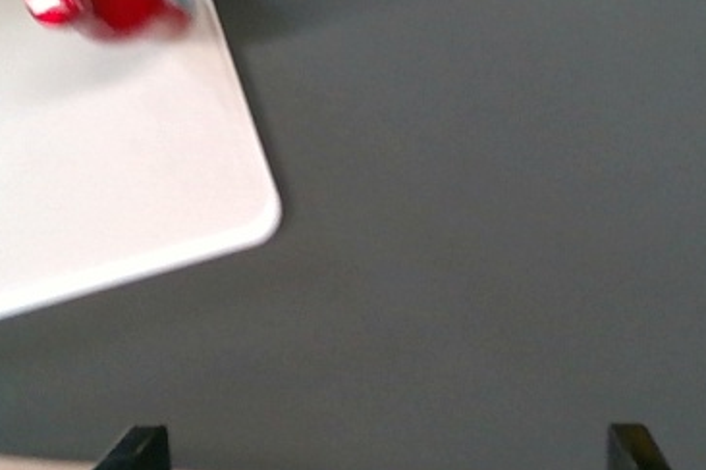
Operator: Does pointing the jaws straight at the bottle at (112, 2) require an upward or a downward shift in the gripper camera image?
Robot: Up.
Operator: what's the forward distance to the bottle at (112, 2) from the fingertips along the gripper's axis
In cm, please.
Robot: 31.4 centimeters.
Operator: Give me the side offset to the bottle at (112, 2), measured from the fingertips. In cm, please.
Robot: 18.4 centimeters left.
